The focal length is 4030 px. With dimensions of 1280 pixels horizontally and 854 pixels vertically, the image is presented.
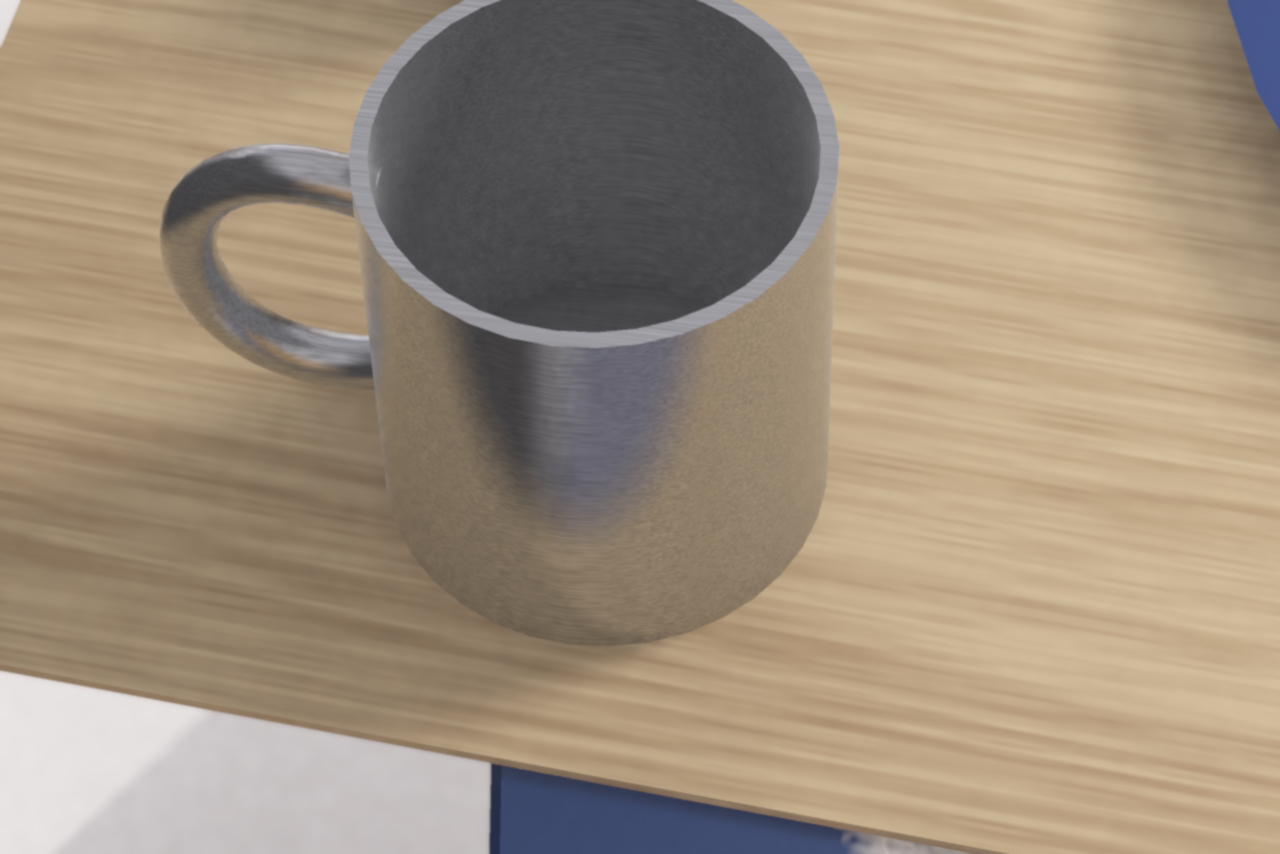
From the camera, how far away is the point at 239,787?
5.658 feet

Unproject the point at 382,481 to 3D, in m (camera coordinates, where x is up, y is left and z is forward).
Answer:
(-0.010, 0.046, 0.718)

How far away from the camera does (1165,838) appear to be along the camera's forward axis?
673 mm

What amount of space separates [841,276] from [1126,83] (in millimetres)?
72

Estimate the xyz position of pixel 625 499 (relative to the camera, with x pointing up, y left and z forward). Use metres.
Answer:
(-0.012, 0.002, 0.662)

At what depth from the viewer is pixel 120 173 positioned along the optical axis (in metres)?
0.761

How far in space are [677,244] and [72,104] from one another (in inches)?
5.02

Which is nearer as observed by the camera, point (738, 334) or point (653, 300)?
point (738, 334)

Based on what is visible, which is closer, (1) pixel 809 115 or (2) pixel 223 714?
(1) pixel 809 115

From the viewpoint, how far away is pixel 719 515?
2.212ft

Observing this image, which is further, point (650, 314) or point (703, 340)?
point (650, 314)

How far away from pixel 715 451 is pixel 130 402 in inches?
4.99

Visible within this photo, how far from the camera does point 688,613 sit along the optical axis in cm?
69.4

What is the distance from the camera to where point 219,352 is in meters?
0.736

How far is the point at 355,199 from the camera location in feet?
2.119

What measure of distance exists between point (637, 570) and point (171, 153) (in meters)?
0.144

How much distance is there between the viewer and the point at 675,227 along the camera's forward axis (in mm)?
721

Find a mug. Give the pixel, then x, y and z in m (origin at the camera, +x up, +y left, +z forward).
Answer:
(573, 231), at (0.035, 0.012, 0.725)
